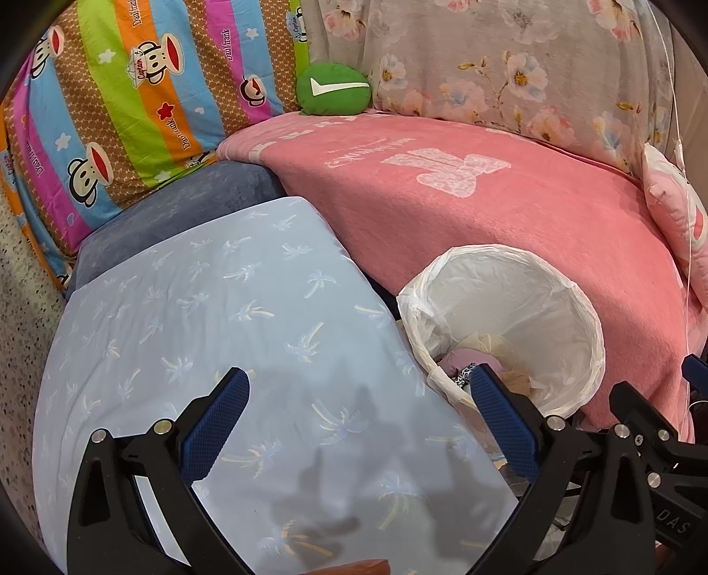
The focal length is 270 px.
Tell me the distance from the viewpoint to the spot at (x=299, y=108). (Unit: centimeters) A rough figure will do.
~108 centimeters

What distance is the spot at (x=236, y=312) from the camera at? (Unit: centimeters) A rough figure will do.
~32 centimeters

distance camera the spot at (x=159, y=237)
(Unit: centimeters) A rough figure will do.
~57 centimeters

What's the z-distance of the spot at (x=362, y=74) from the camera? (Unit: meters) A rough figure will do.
~1.00 meters

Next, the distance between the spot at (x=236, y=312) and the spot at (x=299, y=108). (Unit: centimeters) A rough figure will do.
~119 centimeters

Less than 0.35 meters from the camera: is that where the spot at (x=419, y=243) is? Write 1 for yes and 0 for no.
0

